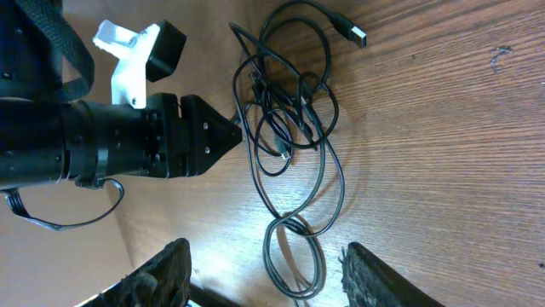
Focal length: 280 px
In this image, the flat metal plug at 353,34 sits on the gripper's right.
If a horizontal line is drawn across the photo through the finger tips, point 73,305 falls below it.
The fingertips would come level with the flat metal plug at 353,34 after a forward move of 6 inches.
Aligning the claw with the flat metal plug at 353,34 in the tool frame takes 2 inches to the right and 3 inches up.
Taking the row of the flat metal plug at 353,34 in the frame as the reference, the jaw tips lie below it.
